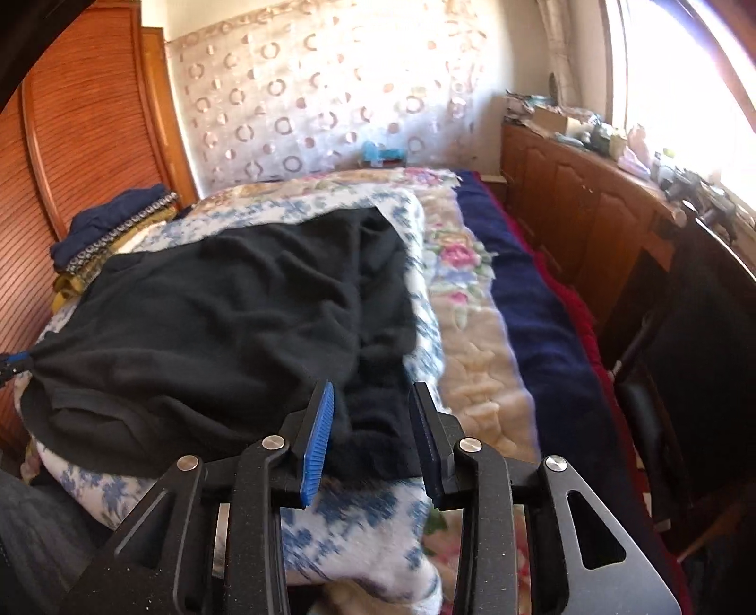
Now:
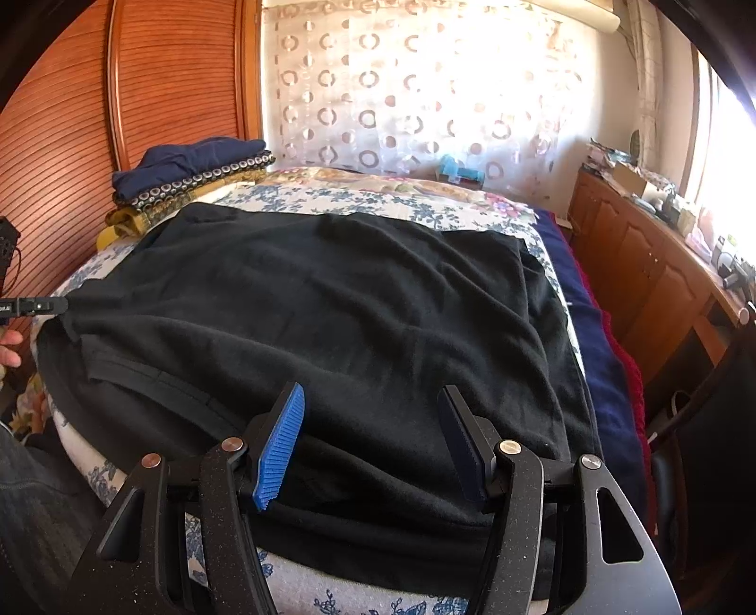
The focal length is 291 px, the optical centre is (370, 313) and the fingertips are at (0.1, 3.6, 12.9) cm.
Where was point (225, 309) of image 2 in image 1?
[129, 334]
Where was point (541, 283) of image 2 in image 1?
[383, 242]
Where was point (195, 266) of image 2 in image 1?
[112, 306]
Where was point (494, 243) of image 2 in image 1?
[334, 220]
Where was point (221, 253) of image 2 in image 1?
[127, 292]
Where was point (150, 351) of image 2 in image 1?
[84, 377]
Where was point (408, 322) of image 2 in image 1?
[240, 311]
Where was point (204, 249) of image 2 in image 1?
[117, 292]
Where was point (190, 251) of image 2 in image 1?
[108, 297]
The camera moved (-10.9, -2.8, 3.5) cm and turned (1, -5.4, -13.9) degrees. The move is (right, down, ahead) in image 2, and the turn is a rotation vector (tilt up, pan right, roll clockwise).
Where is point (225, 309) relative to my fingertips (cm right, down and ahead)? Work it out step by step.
Match in image 1: (129, 334)
Lens distortion: too large to triangulate
Depth ≈ 20.9 cm
Right of the camera ≈ -11.4 cm
Down from the camera ≈ -0.4 cm
Offset = (right, down, depth) - fingertips = (-11.4, -0.4, 20.9) - (0.1, 3.6, 12.9) = (-11.5, -4.0, 8.0) cm
Is that point where the fingertips would close? no
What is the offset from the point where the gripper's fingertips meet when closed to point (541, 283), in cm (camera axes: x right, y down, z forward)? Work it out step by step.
Match in image 1: (383, 242)
Lens distortion: too large to triangulate
Depth ≈ 25.1 cm
Right of the camera ≈ 16.9 cm
Down from the camera ≈ -3.0 cm
Offset = (right, down, depth) - fingertips = (16.9, -3.0, 25.1) - (0.1, 3.6, 12.9) = (16.8, -6.6, 12.2) cm
Is that point where the fingertips would close? no
